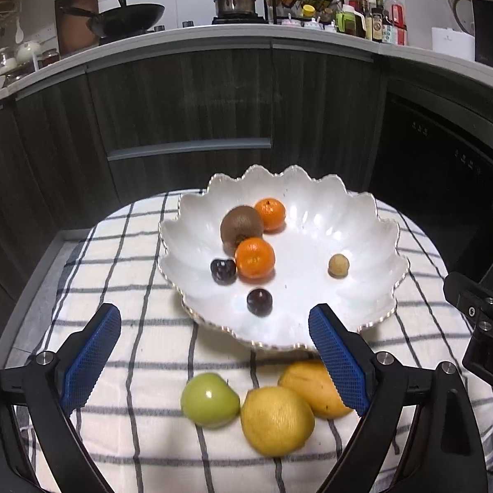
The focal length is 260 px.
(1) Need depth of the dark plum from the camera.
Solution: 286 mm
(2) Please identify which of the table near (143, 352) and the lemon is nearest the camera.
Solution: the lemon
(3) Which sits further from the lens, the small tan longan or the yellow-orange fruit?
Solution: the small tan longan
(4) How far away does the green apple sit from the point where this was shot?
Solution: 164 mm
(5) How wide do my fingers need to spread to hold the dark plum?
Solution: 29 mm
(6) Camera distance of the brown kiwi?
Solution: 303 mm
